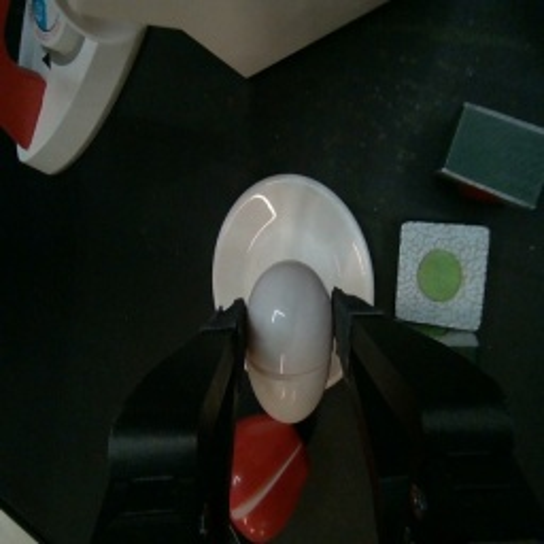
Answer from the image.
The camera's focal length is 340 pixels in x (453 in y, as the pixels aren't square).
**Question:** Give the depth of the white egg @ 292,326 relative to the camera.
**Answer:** 0.126 m

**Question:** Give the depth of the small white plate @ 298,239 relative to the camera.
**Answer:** 0.221 m

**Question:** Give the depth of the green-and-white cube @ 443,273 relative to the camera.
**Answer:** 0.174 m

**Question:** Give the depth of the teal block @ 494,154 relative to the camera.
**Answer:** 0.145 m

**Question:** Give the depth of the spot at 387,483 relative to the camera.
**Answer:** 0.101 m

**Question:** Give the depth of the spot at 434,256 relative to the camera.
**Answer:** 0.175 m

